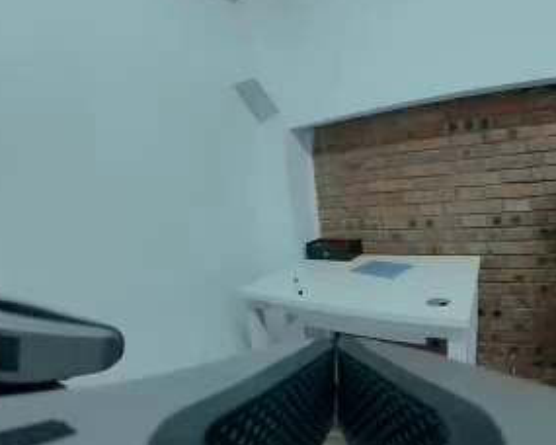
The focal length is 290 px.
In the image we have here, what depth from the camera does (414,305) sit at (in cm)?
73.3

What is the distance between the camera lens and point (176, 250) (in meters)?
1.131

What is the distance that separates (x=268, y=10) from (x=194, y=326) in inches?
62.82

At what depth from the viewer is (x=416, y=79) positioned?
0.984 meters

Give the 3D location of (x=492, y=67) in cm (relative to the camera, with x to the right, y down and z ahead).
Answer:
(75.1, -56.1, 78.9)

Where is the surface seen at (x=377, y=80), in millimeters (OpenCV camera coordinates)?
(397, -591, 1089)

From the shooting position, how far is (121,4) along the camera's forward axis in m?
0.923

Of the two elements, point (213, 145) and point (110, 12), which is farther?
point (213, 145)

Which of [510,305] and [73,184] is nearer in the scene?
[73,184]

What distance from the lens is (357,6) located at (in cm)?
108.2

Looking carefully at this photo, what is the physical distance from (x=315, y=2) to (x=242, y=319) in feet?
5.074

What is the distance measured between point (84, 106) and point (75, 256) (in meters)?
0.472

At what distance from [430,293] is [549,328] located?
696 mm

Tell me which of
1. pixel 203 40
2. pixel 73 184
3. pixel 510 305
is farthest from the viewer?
pixel 203 40

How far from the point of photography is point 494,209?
97.4 cm

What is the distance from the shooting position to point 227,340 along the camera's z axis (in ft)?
4.171

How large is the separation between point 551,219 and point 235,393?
4.232ft

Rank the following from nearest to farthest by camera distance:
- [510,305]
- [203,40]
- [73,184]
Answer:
[73,184], [510,305], [203,40]

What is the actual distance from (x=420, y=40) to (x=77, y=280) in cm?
148.1

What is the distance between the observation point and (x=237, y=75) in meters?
1.351

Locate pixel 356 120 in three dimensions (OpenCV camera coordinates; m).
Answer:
(0.367, -0.498, 1.334)

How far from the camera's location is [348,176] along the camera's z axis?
4.605 ft
